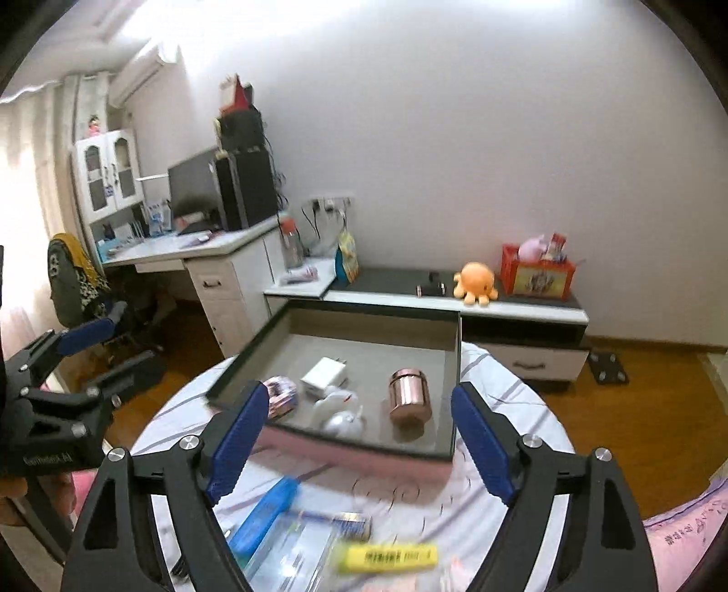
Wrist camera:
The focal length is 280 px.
What is the direct line distance between the surface at <326, 277> and the point at <326, 371>, in millimetres? Answer in a sentence.

That's roughly 989 millimetres.

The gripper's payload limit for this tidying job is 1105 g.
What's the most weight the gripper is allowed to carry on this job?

1105 g

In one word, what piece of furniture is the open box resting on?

Table

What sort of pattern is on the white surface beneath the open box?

It has thin grey, marble-like veins running across it.

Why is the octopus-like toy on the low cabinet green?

It's orange, not green.

